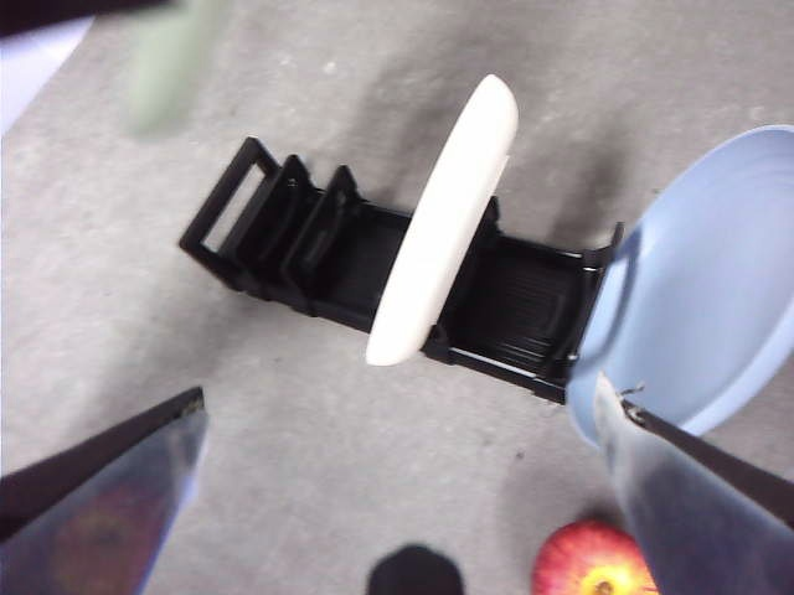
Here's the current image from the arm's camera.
[request] In the end effector's frame, what displacement reaches the apple near 594,560?
[1] left by 102 millimetres, down by 170 millimetres, forward by 115 millimetres
[2] left by 102 millimetres, up by 170 millimetres, forward by 115 millimetres
[3] right by 102 millimetres, up by 170 millimetres, forward by 115 millimetres
[4] right by 102 millimetres, down by 170 millimetres, forward by 115 millimetres
[reply] [4]
